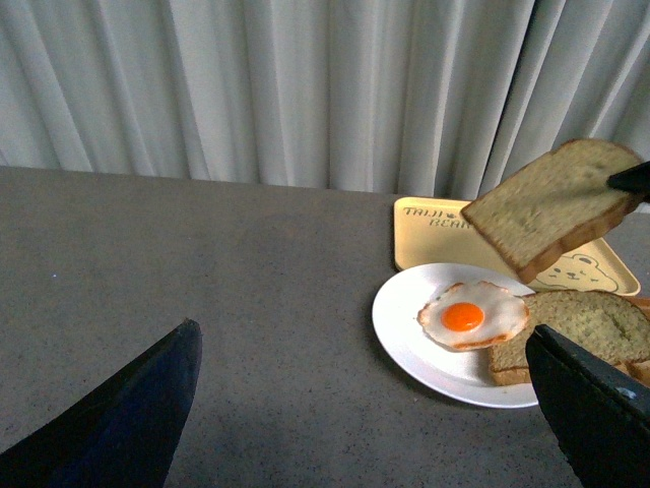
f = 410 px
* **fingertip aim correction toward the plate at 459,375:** right 4.7 in, down 8.9 in
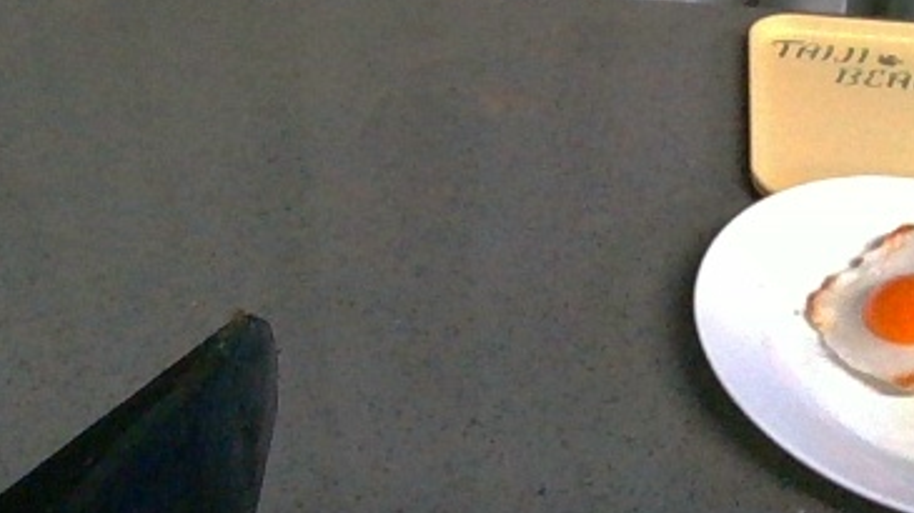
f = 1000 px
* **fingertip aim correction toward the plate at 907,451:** right 4.7 in, down 9.0 in
